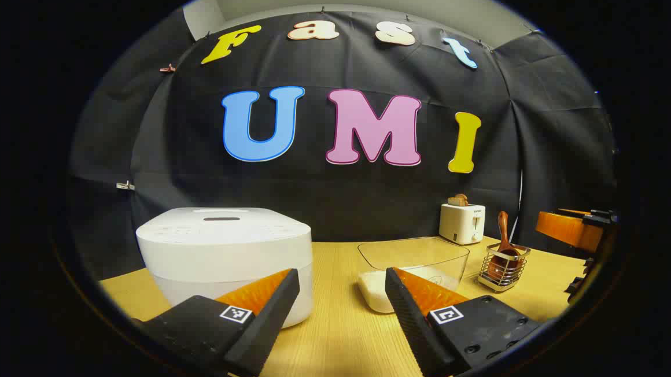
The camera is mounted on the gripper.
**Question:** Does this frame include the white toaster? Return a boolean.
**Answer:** True

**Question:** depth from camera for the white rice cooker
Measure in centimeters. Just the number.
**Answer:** 14.4

